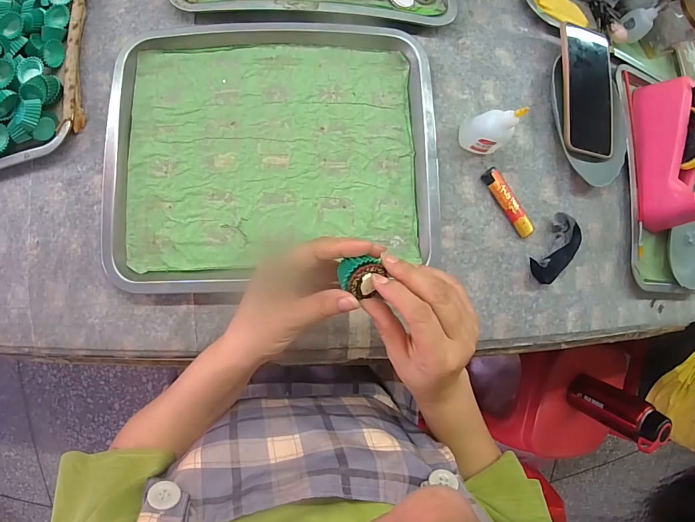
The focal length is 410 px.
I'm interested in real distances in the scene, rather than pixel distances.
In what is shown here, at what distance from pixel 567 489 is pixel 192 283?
5.024ft

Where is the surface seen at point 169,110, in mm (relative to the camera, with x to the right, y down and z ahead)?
(-170, -150, 355)

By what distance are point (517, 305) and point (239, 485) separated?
32.2 cm

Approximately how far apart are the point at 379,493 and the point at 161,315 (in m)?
0.252

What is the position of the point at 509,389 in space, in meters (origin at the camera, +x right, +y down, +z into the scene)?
(0.377, 0.287, 0.856)

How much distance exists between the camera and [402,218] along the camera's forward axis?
15.29 inches

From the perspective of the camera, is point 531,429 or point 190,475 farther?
point 531,429

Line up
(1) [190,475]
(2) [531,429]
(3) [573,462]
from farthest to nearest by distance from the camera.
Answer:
(3) [573,462] > (2) [531,429] > (1) [190,475]

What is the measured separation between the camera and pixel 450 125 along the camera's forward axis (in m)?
0.402

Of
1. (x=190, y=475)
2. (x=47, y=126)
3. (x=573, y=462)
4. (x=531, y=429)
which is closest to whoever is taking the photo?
(x=190, y=475)

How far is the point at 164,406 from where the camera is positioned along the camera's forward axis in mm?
315

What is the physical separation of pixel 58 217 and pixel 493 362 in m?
0.969

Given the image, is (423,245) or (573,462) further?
(573,462)

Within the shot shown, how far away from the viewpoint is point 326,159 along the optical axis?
1.249 ft

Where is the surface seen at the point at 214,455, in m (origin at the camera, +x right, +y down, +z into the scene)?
(-0.097, 0.144, 0.267)

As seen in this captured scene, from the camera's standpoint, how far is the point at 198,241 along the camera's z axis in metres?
0.359

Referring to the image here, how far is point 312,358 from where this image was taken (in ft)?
1.273

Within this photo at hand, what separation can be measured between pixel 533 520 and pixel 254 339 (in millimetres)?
266

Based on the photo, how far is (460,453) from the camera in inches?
13.12

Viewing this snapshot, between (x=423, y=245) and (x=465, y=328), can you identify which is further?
(x=423, y=245)

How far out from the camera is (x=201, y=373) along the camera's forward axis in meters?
0.303

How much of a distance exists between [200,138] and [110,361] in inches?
9.54

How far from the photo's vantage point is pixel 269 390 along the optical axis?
1.396 ft
